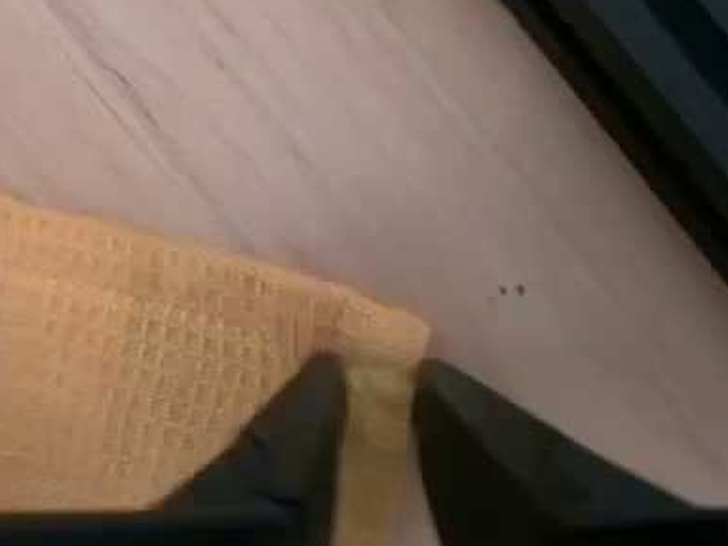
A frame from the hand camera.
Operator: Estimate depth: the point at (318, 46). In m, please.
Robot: 0.105 m.
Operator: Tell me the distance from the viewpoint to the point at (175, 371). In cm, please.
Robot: 10.2 cm.
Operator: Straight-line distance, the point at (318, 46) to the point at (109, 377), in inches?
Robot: 2.6 in.
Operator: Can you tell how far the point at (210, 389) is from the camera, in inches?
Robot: 4.0 in.
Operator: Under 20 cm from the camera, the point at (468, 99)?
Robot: Yes.
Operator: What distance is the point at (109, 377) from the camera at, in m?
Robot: 0.101 m.
